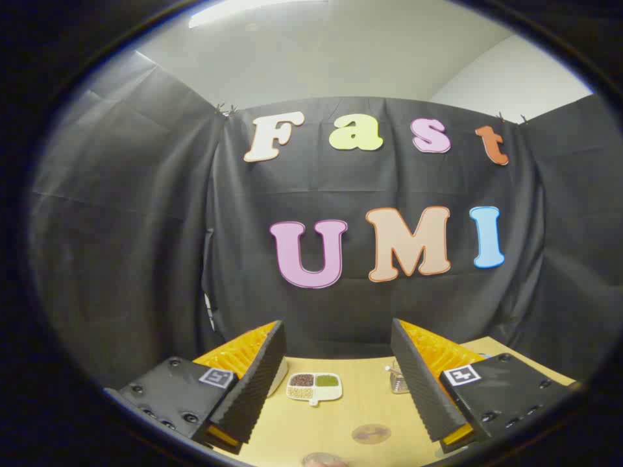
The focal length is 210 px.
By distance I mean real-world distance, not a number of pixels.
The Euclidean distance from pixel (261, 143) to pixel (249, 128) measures 0.141 m.
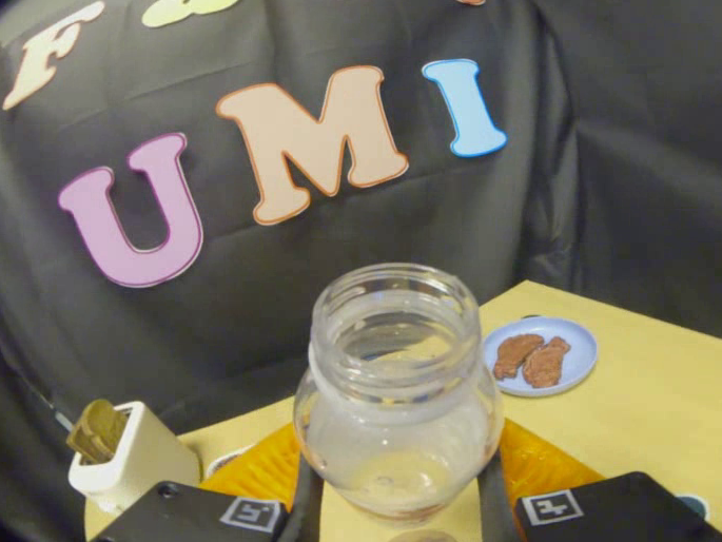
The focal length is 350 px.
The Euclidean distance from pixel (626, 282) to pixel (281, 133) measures 1.032 m.
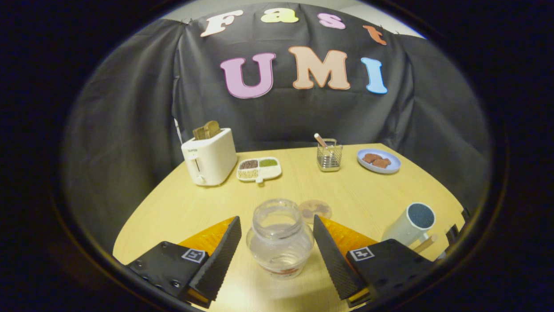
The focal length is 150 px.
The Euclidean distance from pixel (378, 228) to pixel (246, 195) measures 0.341 m.
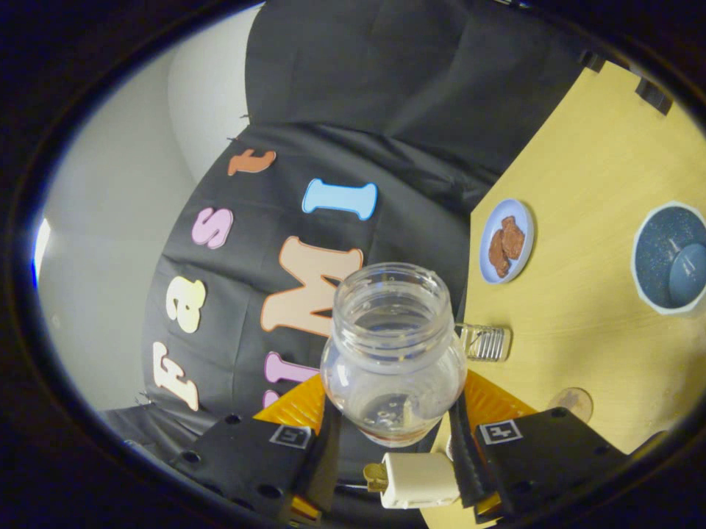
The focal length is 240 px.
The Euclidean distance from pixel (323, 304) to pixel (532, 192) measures 0.628 m.
